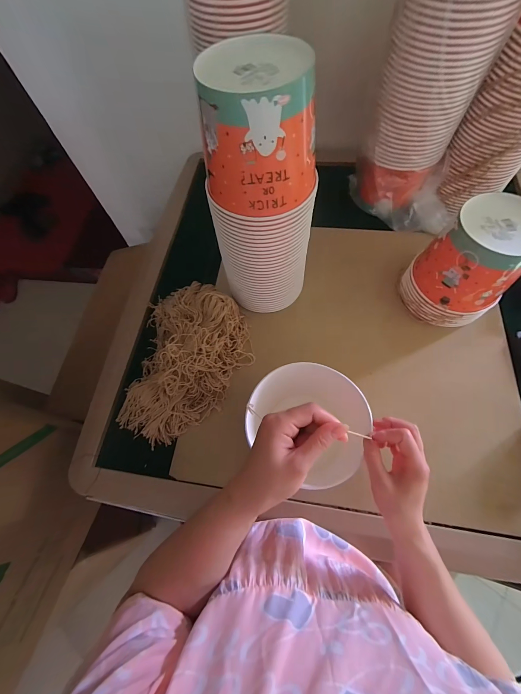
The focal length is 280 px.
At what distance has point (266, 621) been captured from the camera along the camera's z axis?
0.851 ft

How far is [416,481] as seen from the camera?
0.311 meters

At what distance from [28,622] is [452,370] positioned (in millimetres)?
1040

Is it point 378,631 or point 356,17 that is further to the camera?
point 356,17

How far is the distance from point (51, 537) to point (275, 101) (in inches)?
33.77

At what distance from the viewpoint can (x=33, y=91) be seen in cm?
76.3

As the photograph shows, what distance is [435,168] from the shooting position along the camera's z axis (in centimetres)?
61.9

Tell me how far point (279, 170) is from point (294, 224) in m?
0.093

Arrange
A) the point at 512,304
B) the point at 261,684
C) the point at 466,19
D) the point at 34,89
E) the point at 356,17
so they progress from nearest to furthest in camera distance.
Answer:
the point at 261,684, the point at 466,19, the point at 512,304, the point at 356,17, the point at 34,89

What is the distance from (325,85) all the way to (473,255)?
2.086 ft

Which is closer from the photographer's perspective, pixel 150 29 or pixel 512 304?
pixel 512 304

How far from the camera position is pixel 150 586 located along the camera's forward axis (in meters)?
0.300

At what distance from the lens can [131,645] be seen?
0.761 ft

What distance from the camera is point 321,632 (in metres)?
0.266

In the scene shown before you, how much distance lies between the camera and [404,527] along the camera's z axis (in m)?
0.316

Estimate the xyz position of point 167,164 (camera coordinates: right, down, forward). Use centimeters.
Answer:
(-36.9, -72.5, 110.7)

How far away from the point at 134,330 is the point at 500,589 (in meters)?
1.487

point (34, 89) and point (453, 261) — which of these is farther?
point (34, 89)

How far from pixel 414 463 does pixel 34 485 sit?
65.3 cm

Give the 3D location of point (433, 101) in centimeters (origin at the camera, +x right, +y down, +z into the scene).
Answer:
(28.6, -40.5, 46.1)

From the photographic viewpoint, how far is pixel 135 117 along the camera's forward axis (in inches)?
37.96

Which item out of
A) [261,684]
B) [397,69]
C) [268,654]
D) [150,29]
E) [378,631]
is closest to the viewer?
[261,684]

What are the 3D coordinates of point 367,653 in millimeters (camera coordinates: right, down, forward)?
(96, 274, 249)
